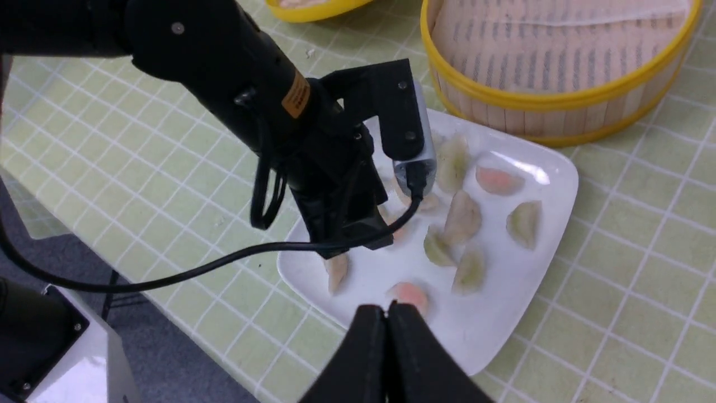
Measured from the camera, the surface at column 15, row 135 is 743 mm away.
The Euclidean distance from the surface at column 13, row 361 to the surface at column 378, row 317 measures 525 mm.
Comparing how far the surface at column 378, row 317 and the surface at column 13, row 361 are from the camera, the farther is the surface at column 13, row 361.
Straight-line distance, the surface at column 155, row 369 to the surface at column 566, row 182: 1185 mm.
